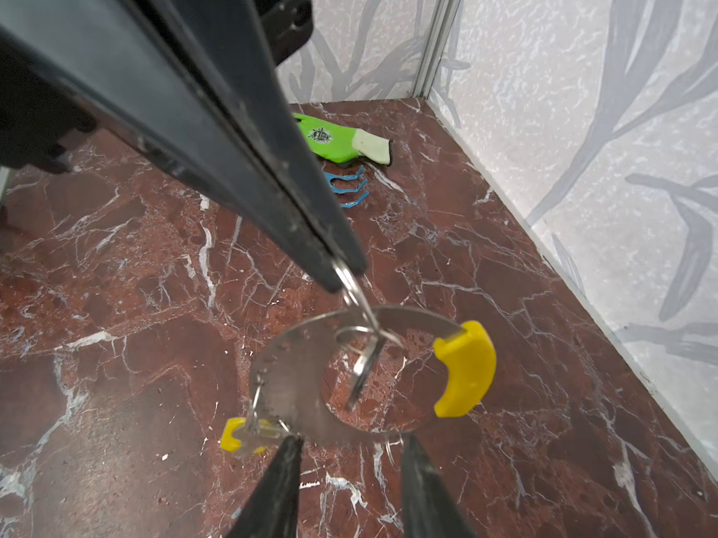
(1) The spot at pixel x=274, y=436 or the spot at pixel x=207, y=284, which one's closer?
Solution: Closer: the spot at pixel x=274, y=436
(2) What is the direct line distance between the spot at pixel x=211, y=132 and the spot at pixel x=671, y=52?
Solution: 0.513 m
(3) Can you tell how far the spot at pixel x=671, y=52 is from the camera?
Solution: 0.354 m or so.
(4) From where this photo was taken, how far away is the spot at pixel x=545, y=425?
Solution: 0.342 m.
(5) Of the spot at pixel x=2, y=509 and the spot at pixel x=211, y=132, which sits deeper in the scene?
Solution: It would be the spot at pixel x=2, y=509.
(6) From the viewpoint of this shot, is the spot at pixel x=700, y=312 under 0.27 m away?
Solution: no
